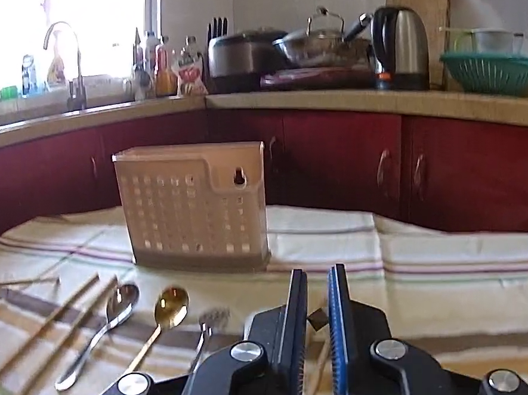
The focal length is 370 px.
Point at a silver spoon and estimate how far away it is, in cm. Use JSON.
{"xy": [119, 308], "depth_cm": 32.9}
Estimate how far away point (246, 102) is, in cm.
102.2
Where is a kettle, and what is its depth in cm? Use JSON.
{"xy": [401, 47], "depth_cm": 85.6}
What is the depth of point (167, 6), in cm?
152.7
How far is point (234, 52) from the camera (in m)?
1.215
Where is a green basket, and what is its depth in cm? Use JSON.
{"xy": [480, 71], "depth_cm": 85.3}
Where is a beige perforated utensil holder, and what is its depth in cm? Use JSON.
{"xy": [195, 205], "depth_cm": 40.1}
